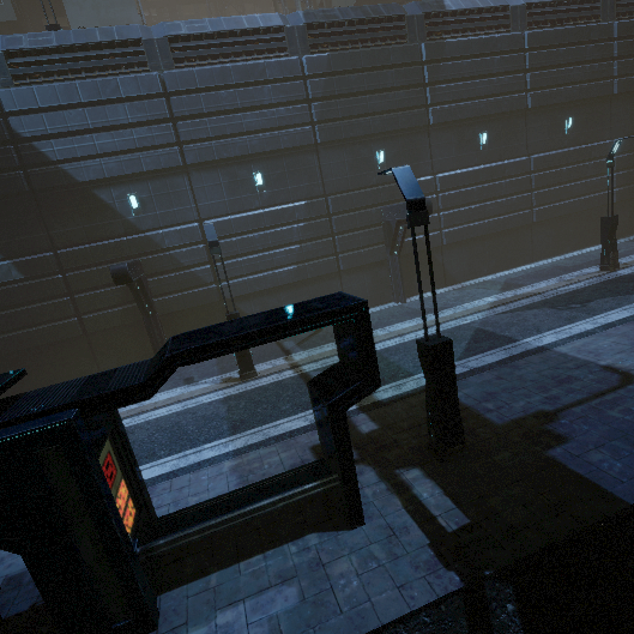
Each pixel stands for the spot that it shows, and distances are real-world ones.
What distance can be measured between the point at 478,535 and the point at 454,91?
66.7ft

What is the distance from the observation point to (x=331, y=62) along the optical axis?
17402 millimetres

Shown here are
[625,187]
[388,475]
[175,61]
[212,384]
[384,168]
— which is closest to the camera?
[388,475]

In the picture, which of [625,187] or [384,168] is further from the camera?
[625,187]

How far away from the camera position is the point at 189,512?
6361 millimetres

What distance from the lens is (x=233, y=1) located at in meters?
50.1

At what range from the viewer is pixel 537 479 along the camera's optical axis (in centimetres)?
674

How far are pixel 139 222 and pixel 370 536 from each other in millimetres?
15315

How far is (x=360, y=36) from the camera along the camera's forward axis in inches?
709

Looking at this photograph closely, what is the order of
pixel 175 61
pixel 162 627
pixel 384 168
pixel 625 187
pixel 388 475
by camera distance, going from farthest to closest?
pixel 625 187 > pixel 384 168 > pixel 175 61 > pixel 388 475 > pixel 162 627

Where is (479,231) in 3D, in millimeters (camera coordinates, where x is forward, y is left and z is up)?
(21352, -8893, 4643)

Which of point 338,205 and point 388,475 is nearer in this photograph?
point 388,475

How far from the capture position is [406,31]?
18.6m

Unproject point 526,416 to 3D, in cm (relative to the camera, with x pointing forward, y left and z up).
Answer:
(857, -463, -221)

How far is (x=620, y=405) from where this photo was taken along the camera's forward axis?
328 inches

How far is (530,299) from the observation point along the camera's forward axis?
16.6m

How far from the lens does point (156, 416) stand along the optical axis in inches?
486

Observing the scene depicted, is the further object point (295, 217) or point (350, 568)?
point (295, 217)

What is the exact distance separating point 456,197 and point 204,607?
20416 millimetres

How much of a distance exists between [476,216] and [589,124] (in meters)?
8.94

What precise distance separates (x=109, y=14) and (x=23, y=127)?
59.2 ft

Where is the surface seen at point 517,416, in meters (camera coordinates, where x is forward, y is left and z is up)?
(8.65, -4.46, -2.23)

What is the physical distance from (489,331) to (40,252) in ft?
59.1
